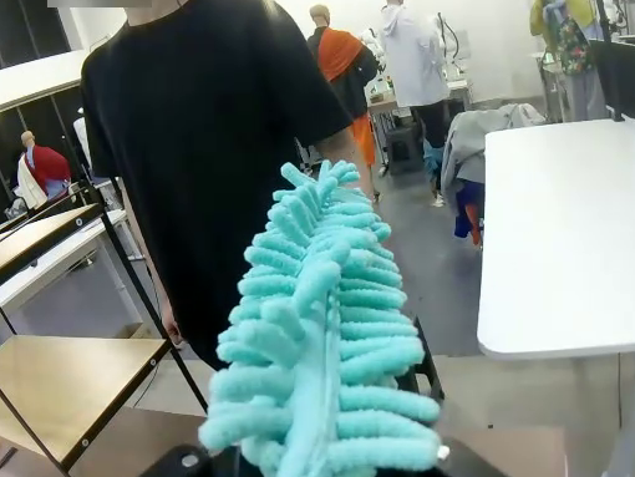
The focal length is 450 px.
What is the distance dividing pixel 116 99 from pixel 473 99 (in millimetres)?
5210

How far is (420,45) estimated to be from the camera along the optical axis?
103.51 inches

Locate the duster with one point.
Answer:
[319, 363]

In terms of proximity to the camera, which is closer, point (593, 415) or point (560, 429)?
point (560, 429)

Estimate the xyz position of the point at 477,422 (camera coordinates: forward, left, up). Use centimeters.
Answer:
(141.2, -56.7, -63.5)

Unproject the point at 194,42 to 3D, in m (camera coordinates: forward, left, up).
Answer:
(0.634, 0.186, 0.305)

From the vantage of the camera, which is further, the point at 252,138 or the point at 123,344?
the point at 252,138

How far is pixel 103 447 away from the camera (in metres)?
0.58

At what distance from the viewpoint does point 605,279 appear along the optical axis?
0.59 meters

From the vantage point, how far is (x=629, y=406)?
23.28 inches

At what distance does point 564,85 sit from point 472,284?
1.96 metres

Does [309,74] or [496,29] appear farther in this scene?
[496,29]

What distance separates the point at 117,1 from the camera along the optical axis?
57.9 centimetres

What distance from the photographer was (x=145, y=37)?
648 mm

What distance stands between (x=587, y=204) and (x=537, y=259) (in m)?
0.24

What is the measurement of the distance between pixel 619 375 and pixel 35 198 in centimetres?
580.4

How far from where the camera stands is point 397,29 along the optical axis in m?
2.64

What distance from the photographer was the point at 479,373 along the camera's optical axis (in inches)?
64.24
